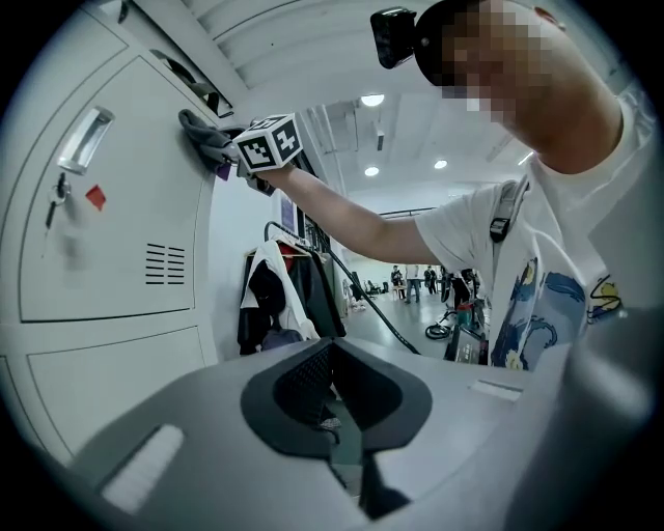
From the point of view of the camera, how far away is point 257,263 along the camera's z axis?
73.8 cm

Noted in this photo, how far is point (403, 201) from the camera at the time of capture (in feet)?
19.253

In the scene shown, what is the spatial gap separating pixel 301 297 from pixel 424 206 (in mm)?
6553

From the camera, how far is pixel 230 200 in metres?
0.863

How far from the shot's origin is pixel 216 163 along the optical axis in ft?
0.794

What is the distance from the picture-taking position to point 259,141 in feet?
0.590

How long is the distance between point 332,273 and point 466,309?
2.243 meters

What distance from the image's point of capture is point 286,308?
30.70 inches

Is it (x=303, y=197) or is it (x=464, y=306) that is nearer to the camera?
(x=303, y=197)

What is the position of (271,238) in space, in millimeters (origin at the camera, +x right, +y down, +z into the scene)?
(-393, -158, 949)

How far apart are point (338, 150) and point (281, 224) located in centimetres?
436.2

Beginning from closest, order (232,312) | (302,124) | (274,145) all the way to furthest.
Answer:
(274,145), (232,312), (302,124)

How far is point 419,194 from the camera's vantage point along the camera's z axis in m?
5.702

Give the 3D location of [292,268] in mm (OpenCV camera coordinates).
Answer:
(-280, 35, 1045)

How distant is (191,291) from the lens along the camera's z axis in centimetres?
20.8

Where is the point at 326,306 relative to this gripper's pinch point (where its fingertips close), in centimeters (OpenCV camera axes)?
(-5.7, 25.3, 96.5)

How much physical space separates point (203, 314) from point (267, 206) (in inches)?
49.20

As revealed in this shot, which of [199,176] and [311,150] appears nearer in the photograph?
[199,176]

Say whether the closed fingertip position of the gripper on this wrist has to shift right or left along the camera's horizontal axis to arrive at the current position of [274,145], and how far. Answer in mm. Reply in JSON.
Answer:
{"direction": "left", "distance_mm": 94}

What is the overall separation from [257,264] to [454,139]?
660.4 cm

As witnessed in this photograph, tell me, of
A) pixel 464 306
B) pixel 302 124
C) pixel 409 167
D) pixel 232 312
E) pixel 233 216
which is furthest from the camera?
pixel 409 167

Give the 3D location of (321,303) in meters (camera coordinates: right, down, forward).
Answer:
(-0.084, 0.279, 1.056)

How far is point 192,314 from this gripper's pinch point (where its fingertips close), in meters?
0.262

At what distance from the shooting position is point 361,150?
4.415 m

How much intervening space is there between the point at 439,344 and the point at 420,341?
311 millimetres

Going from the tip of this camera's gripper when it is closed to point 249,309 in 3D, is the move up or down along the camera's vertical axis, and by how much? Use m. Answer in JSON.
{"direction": "down", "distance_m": 0.211}

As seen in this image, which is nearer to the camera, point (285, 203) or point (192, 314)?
point (192, 314)
